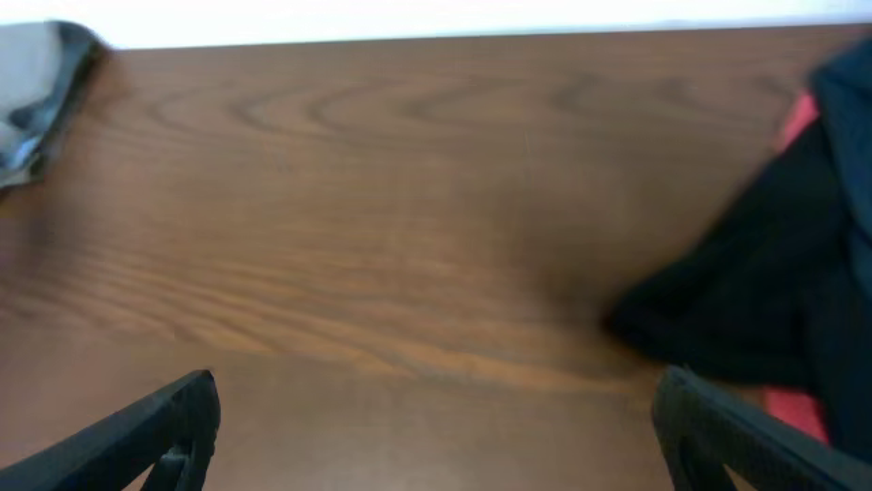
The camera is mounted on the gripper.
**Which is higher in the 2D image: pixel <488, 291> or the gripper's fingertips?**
pixel <488, 291>

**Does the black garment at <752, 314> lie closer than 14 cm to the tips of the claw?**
no

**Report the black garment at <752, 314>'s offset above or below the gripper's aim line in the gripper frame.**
down 8.2 cm

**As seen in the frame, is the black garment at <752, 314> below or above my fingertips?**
above

